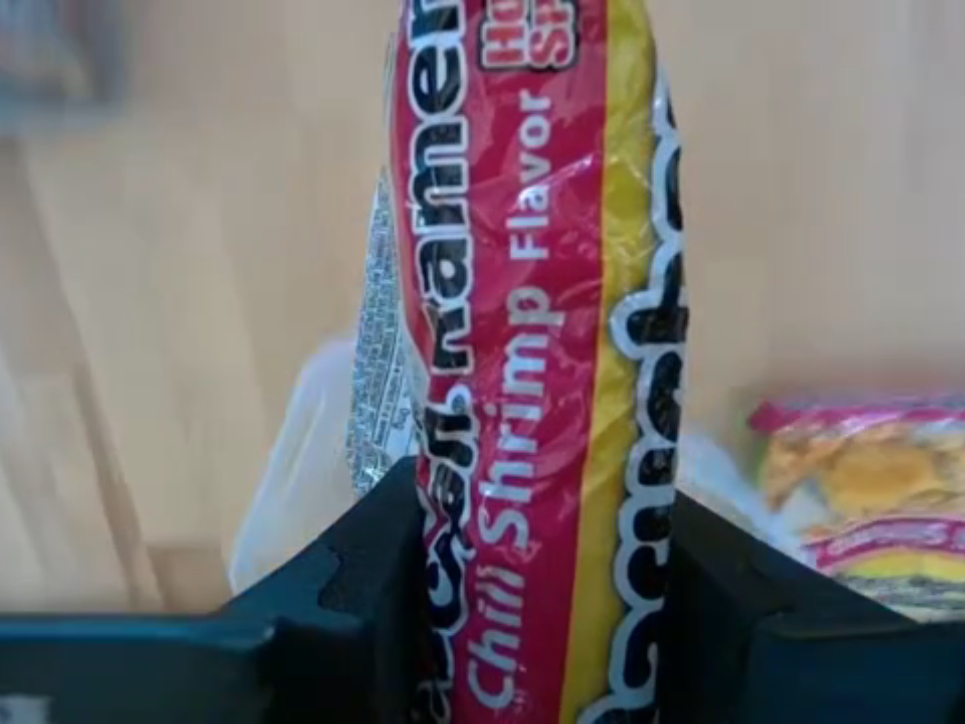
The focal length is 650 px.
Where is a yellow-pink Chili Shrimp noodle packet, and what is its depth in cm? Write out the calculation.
Location: (537, 302)
Endpoints: (416, 367), (683, 354)
Size in the image = sqrt((683 - 416)^2 + (367 - 354)^2) = 267 px
Real size ≈ 2.7 cm
Distance from the camera = focal length * real size / size in the image = 650 * 2.7 / 267 = 6.6 cm
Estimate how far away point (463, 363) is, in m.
0.065
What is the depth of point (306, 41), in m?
0.269
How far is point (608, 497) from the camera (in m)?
0.064
